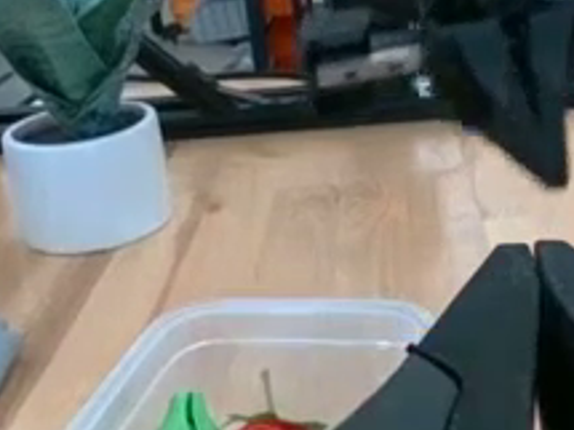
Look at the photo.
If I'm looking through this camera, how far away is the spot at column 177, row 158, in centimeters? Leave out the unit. 73.1
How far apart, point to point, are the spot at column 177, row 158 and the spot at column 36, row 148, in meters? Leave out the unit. 0.182
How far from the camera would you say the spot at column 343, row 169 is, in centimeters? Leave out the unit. 65.9
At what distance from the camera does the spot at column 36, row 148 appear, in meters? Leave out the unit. 0.560
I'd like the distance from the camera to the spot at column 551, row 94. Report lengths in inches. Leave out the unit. 14.0
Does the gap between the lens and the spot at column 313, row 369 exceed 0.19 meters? yes
